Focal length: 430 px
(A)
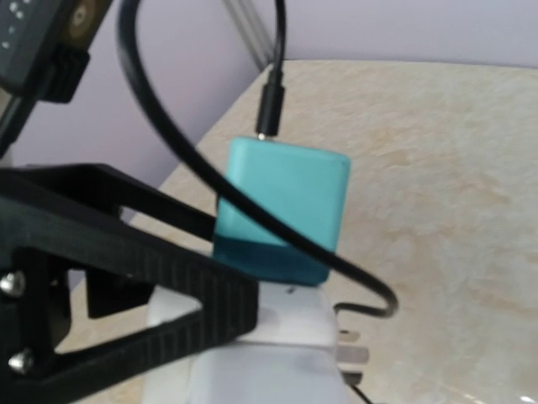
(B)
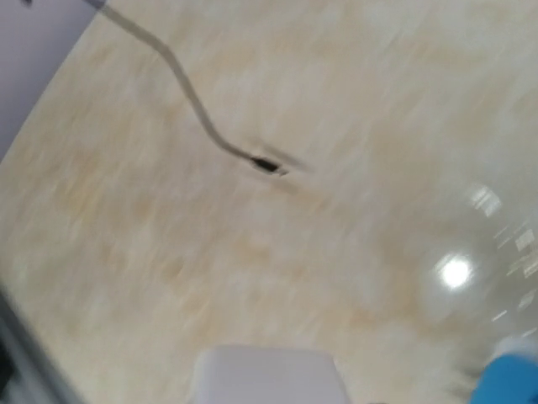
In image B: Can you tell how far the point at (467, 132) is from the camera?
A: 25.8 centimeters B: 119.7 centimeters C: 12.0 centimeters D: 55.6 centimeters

A

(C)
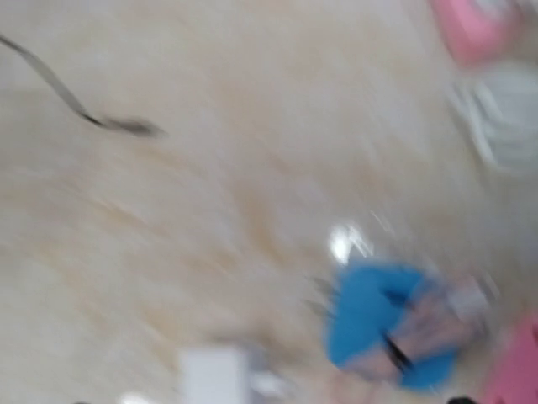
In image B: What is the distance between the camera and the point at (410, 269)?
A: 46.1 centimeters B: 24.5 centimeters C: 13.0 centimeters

B

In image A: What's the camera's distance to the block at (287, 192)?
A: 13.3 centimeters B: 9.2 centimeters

A

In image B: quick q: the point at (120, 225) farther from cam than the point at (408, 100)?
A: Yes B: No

A

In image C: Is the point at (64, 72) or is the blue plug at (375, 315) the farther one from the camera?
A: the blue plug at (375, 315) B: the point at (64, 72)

B

